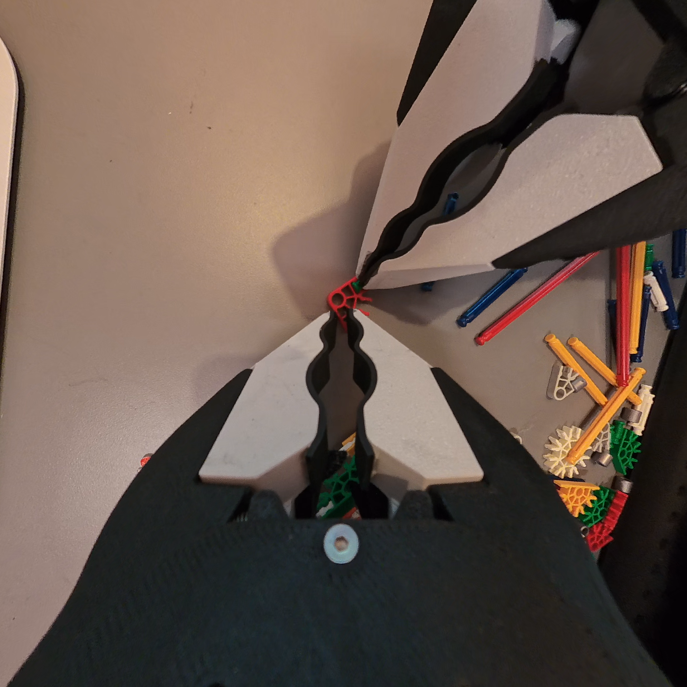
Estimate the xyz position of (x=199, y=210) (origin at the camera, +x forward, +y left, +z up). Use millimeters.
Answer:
(134, 67, 62)

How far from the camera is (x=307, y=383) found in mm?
89

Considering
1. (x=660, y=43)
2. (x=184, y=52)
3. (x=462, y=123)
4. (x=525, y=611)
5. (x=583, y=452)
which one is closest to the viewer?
(x=525, y=611)

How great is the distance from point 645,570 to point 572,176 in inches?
12.45

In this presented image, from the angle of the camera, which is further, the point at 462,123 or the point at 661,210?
the point at 462,123

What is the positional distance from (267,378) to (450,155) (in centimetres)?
9.3

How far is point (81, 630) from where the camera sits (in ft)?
0.142

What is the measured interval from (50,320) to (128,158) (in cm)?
7.8

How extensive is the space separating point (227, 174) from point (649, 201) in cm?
15.0

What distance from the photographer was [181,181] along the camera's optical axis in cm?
13.1

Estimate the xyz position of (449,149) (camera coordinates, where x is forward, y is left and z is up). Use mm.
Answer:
(90, -33, 61)

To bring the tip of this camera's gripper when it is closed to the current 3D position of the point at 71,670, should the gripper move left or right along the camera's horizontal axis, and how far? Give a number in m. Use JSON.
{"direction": "left", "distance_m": 0.035}

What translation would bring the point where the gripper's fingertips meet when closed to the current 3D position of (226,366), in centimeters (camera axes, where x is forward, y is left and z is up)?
(-0.5, 6.0, -2.7)

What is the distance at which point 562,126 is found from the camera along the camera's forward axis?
0.234 ft

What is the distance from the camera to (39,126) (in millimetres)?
116

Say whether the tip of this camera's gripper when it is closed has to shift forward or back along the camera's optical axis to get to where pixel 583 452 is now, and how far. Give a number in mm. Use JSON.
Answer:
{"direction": "forward", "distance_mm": 49}

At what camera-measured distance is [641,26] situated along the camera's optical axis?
0.209ft

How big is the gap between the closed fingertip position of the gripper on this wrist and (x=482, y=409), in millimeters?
88

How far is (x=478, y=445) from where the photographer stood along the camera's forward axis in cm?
7.0

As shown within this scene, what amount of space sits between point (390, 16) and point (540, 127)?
13.1 cm

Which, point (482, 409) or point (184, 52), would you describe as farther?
point (184, 52)

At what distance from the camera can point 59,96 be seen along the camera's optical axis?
11.6 centimetres

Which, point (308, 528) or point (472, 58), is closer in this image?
point (308, 528)

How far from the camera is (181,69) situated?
12.5 cm

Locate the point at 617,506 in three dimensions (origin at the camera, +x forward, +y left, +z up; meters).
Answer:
(0.216, -0.206, -0.122)

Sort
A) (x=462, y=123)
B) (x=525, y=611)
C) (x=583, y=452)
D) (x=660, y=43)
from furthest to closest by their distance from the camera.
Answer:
1. (x=583, y=452)
2. (x=462, y=123)
3. (x=660, y=43)
4. (x=525, y=611)

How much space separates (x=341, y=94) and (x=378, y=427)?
16.1cm
